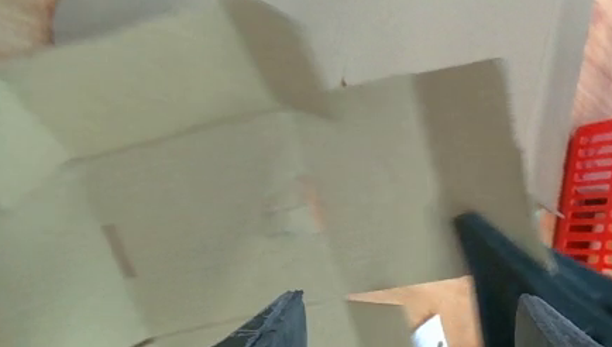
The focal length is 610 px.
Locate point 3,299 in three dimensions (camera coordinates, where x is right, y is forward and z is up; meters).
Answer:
(-0.140, 0.311, -0.060)

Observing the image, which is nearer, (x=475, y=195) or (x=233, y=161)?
(x=475, y=195)

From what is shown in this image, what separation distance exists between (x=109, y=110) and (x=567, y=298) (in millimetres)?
219

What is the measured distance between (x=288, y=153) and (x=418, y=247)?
0.249 ft

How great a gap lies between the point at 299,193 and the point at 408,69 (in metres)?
0.223

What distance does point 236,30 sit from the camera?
26.5 centimetres

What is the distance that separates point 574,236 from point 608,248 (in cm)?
4.3

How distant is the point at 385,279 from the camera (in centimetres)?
29.1

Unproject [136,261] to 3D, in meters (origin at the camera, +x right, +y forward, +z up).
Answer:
(-0.086, 0.334, -0.047)

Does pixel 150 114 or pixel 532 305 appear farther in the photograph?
pixel 150 114

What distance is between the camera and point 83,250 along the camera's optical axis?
1.082 ft

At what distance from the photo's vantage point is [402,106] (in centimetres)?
25.6

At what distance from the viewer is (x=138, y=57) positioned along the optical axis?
11.03 inches

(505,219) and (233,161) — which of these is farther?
(233,161)

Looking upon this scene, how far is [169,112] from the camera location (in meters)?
0.300

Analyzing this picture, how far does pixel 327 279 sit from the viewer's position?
306mm

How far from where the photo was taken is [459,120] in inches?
9.54

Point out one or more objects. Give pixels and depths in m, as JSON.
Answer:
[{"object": "box", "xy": [202, 198], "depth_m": 0.316}]
